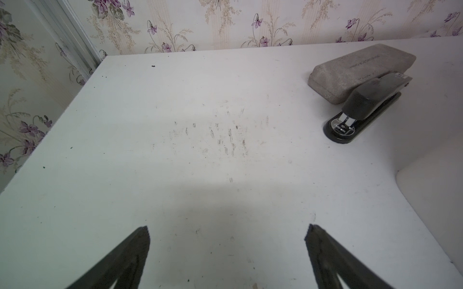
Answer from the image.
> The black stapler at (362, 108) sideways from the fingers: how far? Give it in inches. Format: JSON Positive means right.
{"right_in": 5.7}
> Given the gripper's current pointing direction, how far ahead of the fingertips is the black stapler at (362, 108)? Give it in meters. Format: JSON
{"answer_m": 0.110}
